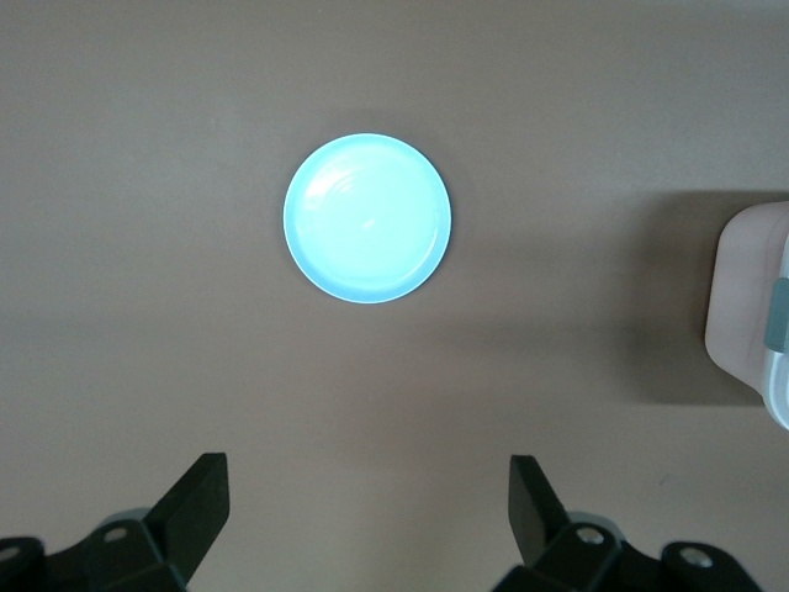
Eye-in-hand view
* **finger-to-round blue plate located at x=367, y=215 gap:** 40.7 centimetres.
